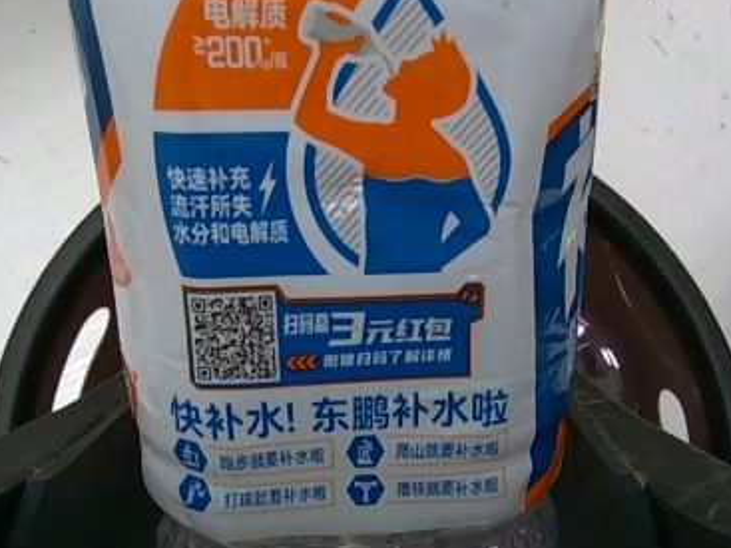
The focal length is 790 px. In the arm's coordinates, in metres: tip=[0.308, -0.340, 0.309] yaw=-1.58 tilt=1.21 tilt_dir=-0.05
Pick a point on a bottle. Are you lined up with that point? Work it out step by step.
Bottle: at (343, 256)
Going straight down, the gripper lands at: (359, 370)
Error right in the image ≈ -0.005 m
Error up in the image ≈ -0.001 m
Image right, in the arm's axes = (cos(yaw), sin(yaw)) = (cos(-1.58), sin(-1.58)) = (-0.009, -1.000)
Image up, in the arm's axes = (-sin(yaw), cos(yaw)) = (1.000, -0.009)
Move = error right * image right + error up * image up = -0.005 * (-0.009, -1.000) + (-0.001) * (1.000, -0.009) = (-0.001, 0.005) m
Goal = tip + move = (0.308, -0.340) + (-0.001, 0.005) = (0.307, -0.335) m
Length of the move = sqrt((-0.001)^2 + 0.005^2) = 0.005 m
Lined up (within 0.02 m)? 0.005 < 0.02, so yes
